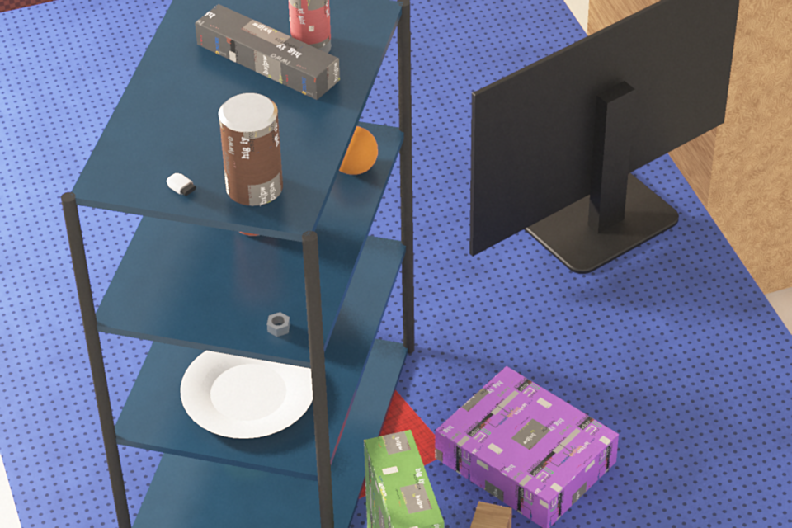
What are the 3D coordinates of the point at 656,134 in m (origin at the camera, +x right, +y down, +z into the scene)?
(0.412, -0.206, 3.270)

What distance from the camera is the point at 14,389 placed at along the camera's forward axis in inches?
121.20

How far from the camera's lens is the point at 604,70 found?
3.088m

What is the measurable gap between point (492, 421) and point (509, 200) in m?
0.377

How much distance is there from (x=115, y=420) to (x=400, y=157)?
0.592 m

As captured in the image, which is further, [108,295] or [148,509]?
[148,509]

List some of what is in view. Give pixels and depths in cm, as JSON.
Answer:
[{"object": "can", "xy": [251, 149], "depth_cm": 232.7}, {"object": "nut", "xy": [276, 320], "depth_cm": 255.2}]

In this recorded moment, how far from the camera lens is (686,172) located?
4057mm

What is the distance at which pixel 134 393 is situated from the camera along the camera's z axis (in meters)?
2.766

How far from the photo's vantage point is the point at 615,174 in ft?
10.558

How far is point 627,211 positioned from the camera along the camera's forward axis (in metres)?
3.320

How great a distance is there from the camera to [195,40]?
2615 mm

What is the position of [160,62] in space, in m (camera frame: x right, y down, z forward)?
(-0.295, -0.252, 2.585)

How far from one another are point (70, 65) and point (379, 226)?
68.7 cm

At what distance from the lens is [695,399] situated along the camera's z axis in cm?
304.4

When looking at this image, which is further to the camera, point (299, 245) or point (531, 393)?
point (531, 393)

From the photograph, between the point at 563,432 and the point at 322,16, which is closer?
the point at 322,16

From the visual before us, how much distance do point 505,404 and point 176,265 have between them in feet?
1.905
